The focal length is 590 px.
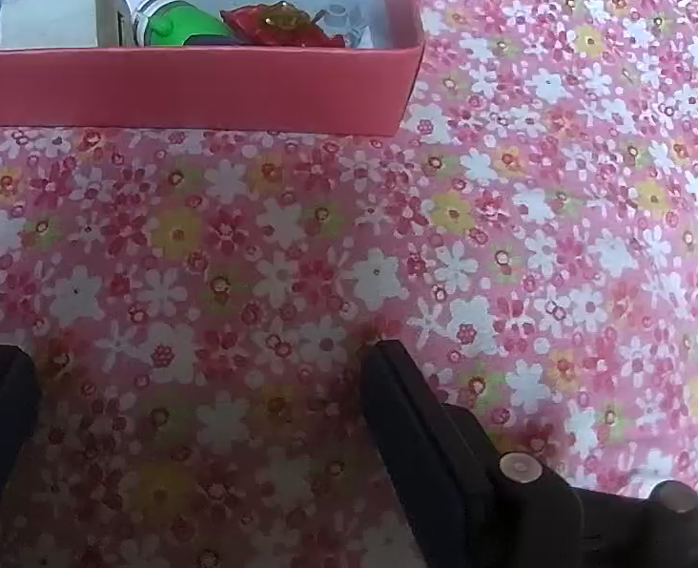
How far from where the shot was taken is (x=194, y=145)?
14.7cm

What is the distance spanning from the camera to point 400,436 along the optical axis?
3.85 inches

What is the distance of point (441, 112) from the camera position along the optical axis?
0.168 meters

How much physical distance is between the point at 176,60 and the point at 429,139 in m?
0.075

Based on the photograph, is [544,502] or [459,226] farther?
[459,226]

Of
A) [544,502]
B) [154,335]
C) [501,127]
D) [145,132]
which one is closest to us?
[544,502]

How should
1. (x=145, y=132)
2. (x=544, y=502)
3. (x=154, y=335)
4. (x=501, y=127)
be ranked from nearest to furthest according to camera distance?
(x=544, y=502), (x=154, y=335), (x=145, y=132), (x=501, y=127)

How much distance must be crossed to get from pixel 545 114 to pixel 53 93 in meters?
0.145

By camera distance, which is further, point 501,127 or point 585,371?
point 501,127

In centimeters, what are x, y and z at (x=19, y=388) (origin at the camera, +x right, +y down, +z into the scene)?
(-5.7, 2.0, 9.2)

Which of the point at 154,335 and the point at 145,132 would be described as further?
the point at 145,132

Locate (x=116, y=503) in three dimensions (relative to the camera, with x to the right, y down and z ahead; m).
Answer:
(-0.044, 0.046, 0.107)

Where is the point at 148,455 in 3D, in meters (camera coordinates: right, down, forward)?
(-0.039, 0.036, 0.112)

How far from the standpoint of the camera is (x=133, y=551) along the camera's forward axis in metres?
0.103

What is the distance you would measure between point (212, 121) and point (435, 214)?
63 millimetres

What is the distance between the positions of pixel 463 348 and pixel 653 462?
0.061m

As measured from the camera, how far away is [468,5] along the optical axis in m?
0.193

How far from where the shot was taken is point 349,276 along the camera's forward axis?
139mm

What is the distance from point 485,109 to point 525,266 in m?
0.054

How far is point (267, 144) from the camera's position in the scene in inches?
5.97

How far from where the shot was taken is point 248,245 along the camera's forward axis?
0.138 meters

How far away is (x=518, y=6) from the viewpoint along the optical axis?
0.191m

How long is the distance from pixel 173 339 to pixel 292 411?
0.030 meters
